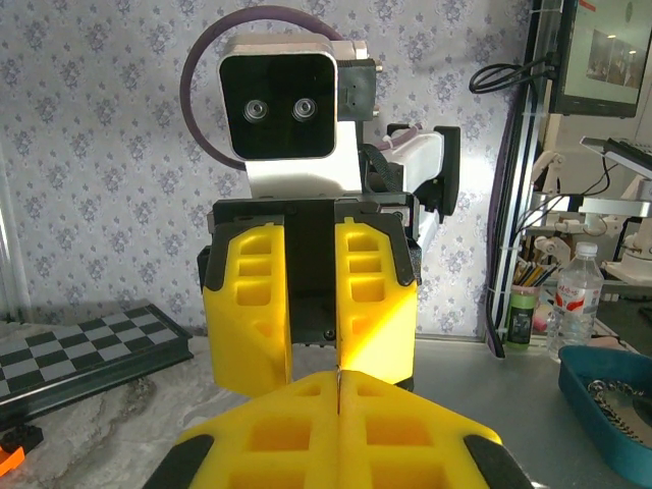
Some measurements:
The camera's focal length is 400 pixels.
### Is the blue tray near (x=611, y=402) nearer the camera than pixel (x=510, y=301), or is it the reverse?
blue tray near (x=611, y=402)

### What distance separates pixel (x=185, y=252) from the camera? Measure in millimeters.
827

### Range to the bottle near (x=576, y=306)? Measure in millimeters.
697

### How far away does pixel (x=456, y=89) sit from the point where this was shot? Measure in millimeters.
706

